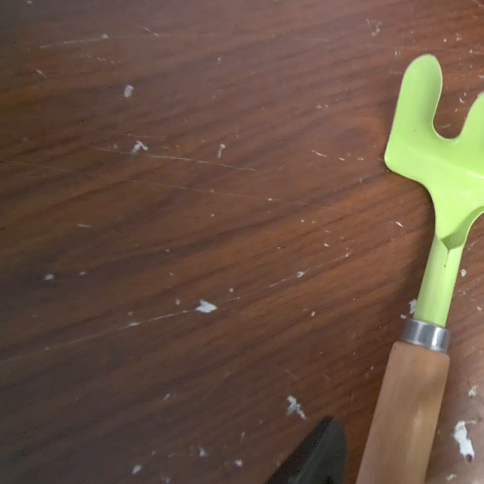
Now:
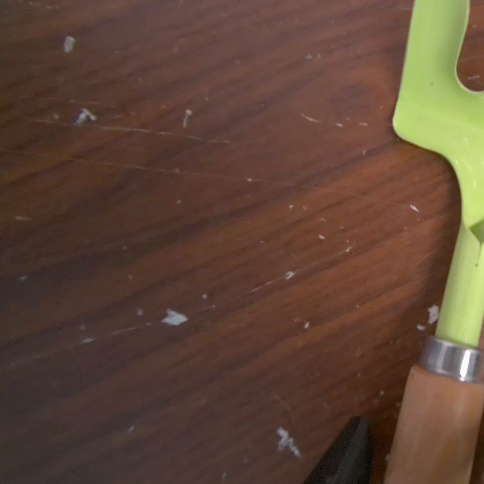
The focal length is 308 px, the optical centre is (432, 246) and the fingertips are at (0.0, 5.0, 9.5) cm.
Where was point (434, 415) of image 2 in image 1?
[410, 375]
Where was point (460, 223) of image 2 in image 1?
[434, 235]
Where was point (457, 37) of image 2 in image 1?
[434, 102]
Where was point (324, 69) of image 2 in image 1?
[330, 116]
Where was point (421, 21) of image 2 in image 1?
[407, 90]
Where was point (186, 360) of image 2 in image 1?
[215, 340]
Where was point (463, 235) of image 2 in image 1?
[435, 244]
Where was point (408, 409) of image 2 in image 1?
[390, 372]
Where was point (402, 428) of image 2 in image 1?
[385, 386]
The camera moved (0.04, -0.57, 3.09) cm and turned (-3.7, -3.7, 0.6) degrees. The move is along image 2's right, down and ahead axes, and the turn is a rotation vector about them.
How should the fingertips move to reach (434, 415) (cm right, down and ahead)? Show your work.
Same point in image 1: (410, 375)
Lens distortion: small
Corrected for the turn = (410, 375) rotated by (3.7, 3.7, -0.6) degrees = (431, 352)
Parallax in y = 352 - 415 = -63 px
Pixels from centre = 352 - 246 = 106 px
Depth = (focal length × move down - pixels from centre × move ahead) / parallax = (308 × (-0.57) - 106 × 3.09) / (-63) = (-175.56 - 327.54) / (-63) = -503.1 / (-63) = 8.0 cm
Right of the camera ≈ 0.0 cm
Down from the camera ≈ 4.1 cm
Offset = (right, down, depth) - fingertips = (0.0, 4.1, 8.0) - (0.0, 5.0, 9.5) = (0.0, -0.9, -1.5) cm
Is that point where the fingertips would close? maybe
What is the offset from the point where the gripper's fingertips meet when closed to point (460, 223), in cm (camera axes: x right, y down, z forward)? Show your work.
Same point in image 1: (434, 235)
Lens distortion: small
Corrected for the turn = (434, 235) rotated by (3.7, 3.7, -0.6) degrees = (454, 215)
Parallax in y = 215 - 223 = -8 px, too small to triangulate
Depth ≈ 10.1 cm
Right of the camera = (x - centre x) × depth / focal length = (460 - 432) × 10.1 / 308 = 0.9 cm
Down from the camera = (y - centre y) × depth / focal length = (223 - 246) × 10.1 / 308 = -0.8 cm
Offset = (right, down, depth) - fingertips = (0.9, -0.8, 10.1) - (0.0, 5.0, 9.5) = (0.9, -5.8, 0.6) cm
Is that point where the fingertips would close? no
